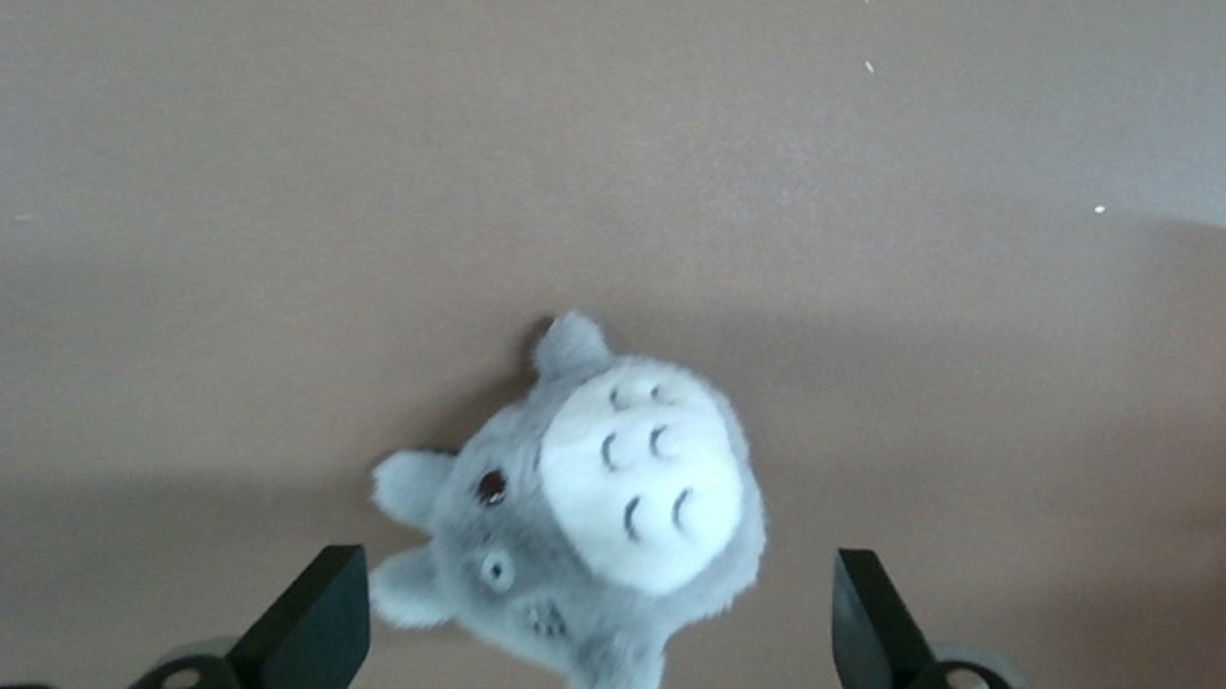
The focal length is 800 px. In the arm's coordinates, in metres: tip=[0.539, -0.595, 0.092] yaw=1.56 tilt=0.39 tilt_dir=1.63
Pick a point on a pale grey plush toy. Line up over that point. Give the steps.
Pale grey plush toy: at (591, 525)
Spot straight below the gripper: (574, 562)
Offset right in the picture: about 0.004 m
Offset up in the picture: about 0.008 m
Picture right, in the arm's axes = (cos(yaw), sin(yaw)) = (cos(1.56), sin(1.56)) = (0.011, 1.000)
Picture up, in the arm's axes = (-sin(yaw), cos(yaw)) = (-1.000, 0.011)
Move = offset right * picture right + offset up * picture up = 0.004 * (0.011, 1.000) + 0.008 * (-1.000, 0.011) = (-0.008, 0.004) m
Goal = tip + move = (0.539, -0.595) + (-0.008, 0.004) = (0.531, -0.591) m
Length of the move = sqrt((-0.008)^2 + 0.004^2) = 0.009 m
Already lined up (within 0.02 m)? 0.009 < 0.02, so yes
